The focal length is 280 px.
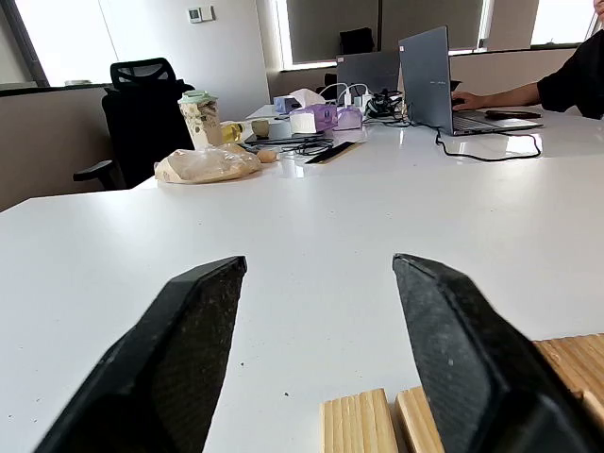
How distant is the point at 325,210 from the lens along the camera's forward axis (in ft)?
1.43

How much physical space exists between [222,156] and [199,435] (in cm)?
61.0

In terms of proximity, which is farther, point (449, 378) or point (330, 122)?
point (330, 122)

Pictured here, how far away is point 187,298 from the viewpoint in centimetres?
6.6

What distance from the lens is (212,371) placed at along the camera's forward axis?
73 mm

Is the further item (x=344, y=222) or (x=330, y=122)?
(x=330, y=122)

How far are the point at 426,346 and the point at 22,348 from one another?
11.80 inches

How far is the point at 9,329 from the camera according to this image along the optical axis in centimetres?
23.9

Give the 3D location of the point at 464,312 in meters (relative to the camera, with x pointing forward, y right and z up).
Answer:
(0.061, 0.033, -0.015)

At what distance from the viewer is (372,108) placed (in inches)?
44.36

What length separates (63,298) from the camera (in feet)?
0.90

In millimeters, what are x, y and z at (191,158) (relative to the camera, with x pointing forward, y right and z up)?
(598, -249, 180)

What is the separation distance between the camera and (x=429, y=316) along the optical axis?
0.239 ft

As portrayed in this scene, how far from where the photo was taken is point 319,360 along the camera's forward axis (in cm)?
20.4

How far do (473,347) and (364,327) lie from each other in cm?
18.1

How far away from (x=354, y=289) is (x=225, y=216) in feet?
0.82

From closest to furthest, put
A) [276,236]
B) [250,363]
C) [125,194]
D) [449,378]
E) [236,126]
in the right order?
1. [449,378]
2. [250,363]
3. [276,236]
4. [125,194]
5. [236,126]
